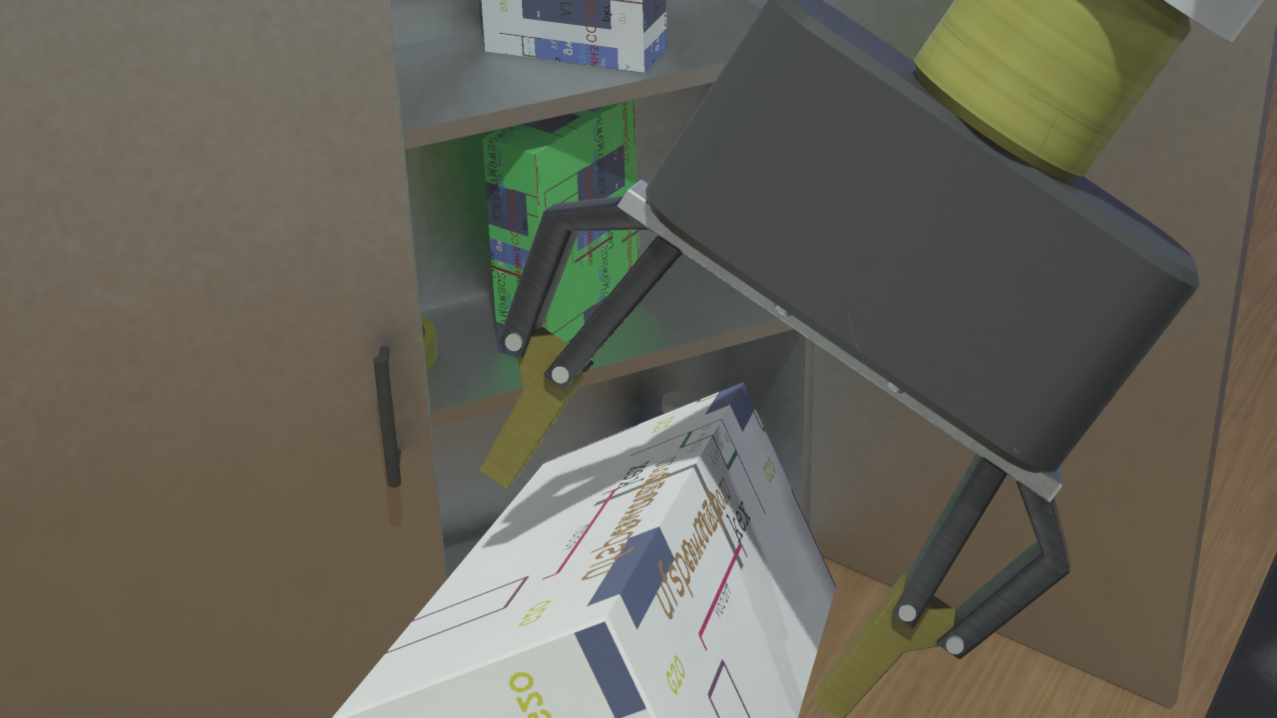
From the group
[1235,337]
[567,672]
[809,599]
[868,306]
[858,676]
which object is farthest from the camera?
[1235,337]

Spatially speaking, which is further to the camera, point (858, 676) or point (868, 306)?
point (858, 676)

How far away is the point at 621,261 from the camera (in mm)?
1867

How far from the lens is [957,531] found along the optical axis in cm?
50.4

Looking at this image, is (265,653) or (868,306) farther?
(265,653)

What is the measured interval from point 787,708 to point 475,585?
3.60 inches

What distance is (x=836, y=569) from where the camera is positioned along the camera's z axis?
202.5 centimetres

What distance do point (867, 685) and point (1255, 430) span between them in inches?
71.50

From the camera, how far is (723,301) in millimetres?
1916

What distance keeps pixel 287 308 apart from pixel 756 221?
105.1cm

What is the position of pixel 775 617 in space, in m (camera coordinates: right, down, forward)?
(0.039, 0.073, 0.551)

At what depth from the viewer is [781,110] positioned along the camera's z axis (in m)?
0.47

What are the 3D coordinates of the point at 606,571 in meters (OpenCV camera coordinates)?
(-0.008, 0.051, 0.467)

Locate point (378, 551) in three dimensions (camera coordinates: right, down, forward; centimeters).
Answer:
(-21.4, 15.9, 161.3)

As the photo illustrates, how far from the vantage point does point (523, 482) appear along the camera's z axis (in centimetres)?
207.1

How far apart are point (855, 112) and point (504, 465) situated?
5.43 inches

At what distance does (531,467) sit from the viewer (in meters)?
2.07

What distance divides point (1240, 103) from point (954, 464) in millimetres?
490

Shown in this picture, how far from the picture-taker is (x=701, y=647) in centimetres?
48.1

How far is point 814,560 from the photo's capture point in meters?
0.62

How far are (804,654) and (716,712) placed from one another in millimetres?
96

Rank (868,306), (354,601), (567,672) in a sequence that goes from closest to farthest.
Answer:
(567,672)
(868,306)
(354,601)
